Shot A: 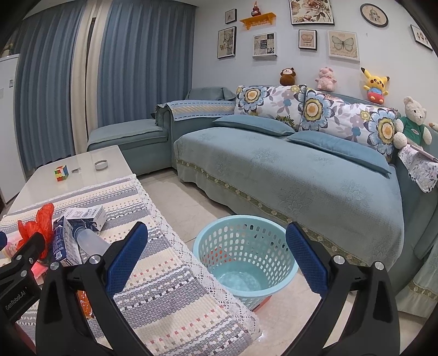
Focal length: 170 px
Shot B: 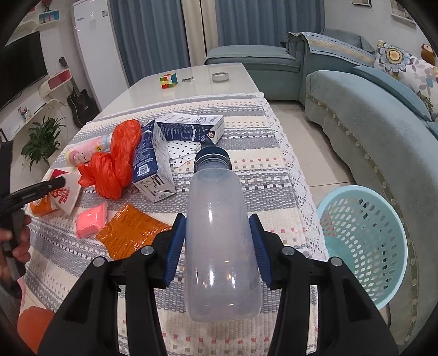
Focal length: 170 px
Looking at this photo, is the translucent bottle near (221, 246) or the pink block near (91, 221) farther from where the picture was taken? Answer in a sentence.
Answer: In terms of distance to the camera, between the translucent bottle near (221, 246) and the pink block near (91, 221) the larger belongs to the pink block.
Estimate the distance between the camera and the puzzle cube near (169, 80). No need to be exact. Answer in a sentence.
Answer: The range from the camera to the puzzle cube near (169, 80) is 0.60 metres.
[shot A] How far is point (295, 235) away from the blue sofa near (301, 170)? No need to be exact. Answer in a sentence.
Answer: The real-world distance between point (295, 235) and the blue sofa near (301, 170) is approximately 0.62 metres.
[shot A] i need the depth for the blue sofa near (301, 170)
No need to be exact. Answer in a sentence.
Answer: The scene depth at the blue sofa near (301, 170) is 0.64 metres.
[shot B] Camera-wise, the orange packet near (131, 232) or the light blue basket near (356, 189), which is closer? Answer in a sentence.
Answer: Of the two, the orange packet near (131, 232) and the light blue basket near (356, 189), the one nearest the camera is the orange packet.
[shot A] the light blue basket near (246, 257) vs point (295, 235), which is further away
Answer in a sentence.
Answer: Comparing how far the light blue basket near (246, 257) and point (295, 235) are from the camera, the farther is the light blue basket near (246, 257).
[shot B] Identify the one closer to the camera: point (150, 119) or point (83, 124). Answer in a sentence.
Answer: In the comparison between point (150, 119) and point (83, 124), the closer to the camera is point (150, 119).
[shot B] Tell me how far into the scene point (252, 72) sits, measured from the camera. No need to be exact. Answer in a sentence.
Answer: In camera coordinates, point (252, 72) has a depth of 1.04 metres.
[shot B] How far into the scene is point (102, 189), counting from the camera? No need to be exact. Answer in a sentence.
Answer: The camera is separated from point (102, 189) by 0.20 metres.
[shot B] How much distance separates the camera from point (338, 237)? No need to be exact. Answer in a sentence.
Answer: The depth of point (338, 237) is 0.38 metres.
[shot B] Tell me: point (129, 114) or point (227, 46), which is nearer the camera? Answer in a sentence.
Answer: Checking point (129, 114) against point (227, 46), the one with less depth is point (129, 114).
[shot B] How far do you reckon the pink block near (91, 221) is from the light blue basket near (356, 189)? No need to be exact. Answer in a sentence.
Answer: The pink block near (91, 221) and the light blue basket near (356, 189) are 0.49 metres apart.
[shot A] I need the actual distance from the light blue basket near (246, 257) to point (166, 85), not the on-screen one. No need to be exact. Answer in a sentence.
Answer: Going straight from the light blue basket near (246, 257) to point (166, 85) covers 2.47 metres.
